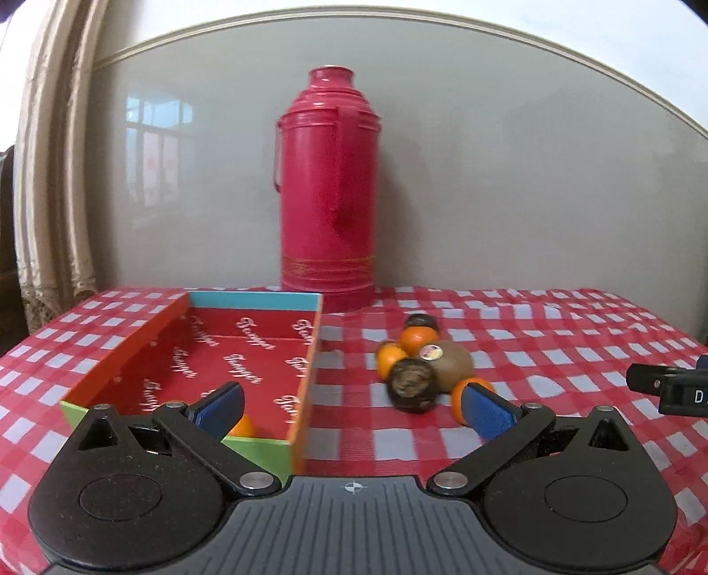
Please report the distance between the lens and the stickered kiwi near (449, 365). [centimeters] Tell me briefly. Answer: The estimated depth of the stickered kiwi near (449, 365) from the camera is 27.4 centimeters.
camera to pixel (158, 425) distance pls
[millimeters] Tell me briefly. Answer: Seen from the camera, pixel (158, 425) lies at a depth of 79 millimeters.
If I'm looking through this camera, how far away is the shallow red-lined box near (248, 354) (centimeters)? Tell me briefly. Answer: The depth of the shallow red-lined box near (248, 354) is 34.6 centimeters.
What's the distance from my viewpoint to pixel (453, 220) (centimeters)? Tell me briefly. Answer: Pixel (453, 220) appears at a camera distance of 58.0 centimeters.
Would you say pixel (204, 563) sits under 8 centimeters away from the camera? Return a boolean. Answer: true
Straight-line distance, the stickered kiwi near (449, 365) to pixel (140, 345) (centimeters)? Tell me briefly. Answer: Pixel (140, 345) lies at a distance from the stickered kiwi near (449, 365) of about 28.3 centimeters.
